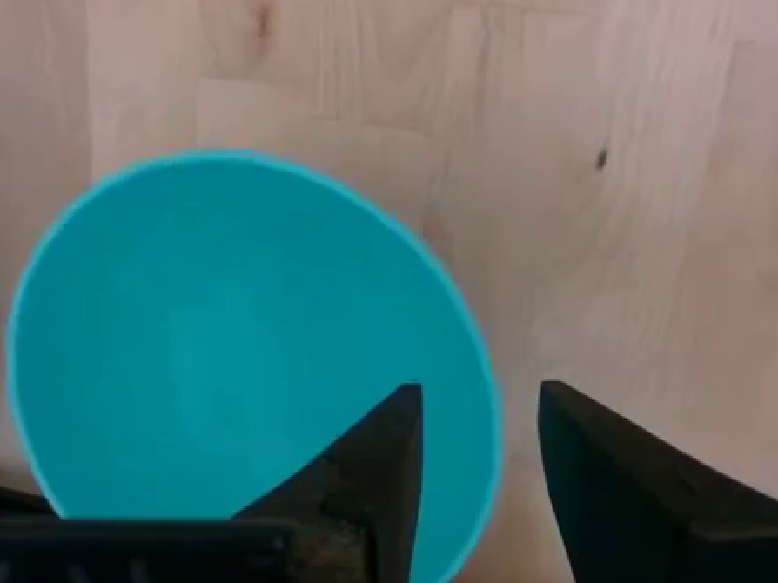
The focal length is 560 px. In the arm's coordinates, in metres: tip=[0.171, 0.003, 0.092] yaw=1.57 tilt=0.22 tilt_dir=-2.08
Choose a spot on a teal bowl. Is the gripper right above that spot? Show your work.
Teal bowl: pixel (237, 303)
Going straight down, the gripper lands at: (508, 288)
Gap right in the image ~ -0.104 m
Gap up in the image ~ -0.008 m
Image right, in the arm's axes = (cos(yaw), sin(yaw)) = (cos(1.57), sin(1.57)) = (0.001, 1.000)
Image up, in the arm's axes = (-sin(yaw), cos(yaw)) = (-1.000, 0.001)
Move = gap right * image right + gap up * image up = -0.104 * (0.001, 1.000) + (-0.008) * (-1.000, 0.001) = (0.008, -0.104) m
Target = tip + move = (0.171, 0.003) + (0.008, -0.104) = (0.179, -0.101) m
Distance to move = sqrt(0.008**2 + (-0.104)**2) = 0.104 m
Lined up (within 0.02 m)? 0.104 >= 0.02, so no
